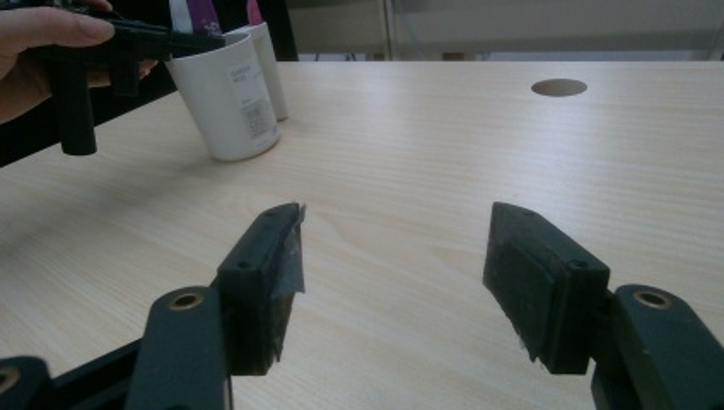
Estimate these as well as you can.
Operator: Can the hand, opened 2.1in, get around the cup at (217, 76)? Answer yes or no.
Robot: no
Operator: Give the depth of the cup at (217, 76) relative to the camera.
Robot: Measured from the camera, the cup at (217, 76) is 11.8in away.
